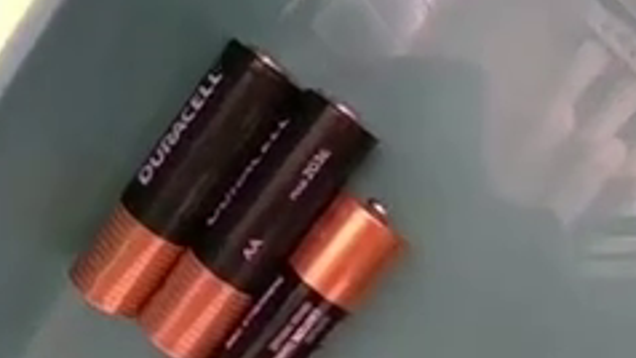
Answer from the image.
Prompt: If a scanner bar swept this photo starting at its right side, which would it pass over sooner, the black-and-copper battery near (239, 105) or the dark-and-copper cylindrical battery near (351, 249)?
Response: the dark-and-copper cylindrical battery

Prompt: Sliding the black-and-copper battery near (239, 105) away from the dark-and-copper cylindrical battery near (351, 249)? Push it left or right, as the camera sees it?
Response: left

